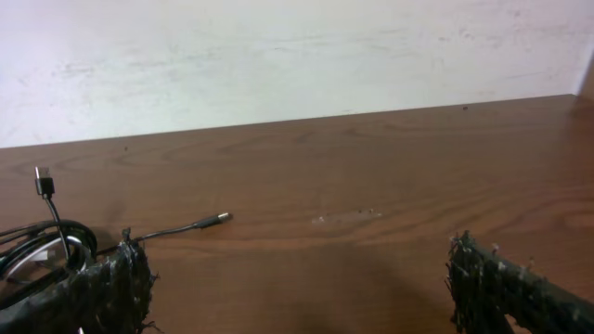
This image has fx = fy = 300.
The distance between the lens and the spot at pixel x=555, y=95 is 23.0 inches.
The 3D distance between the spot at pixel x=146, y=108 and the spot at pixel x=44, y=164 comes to 8.8 inches.
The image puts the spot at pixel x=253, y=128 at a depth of 23.7 inches.
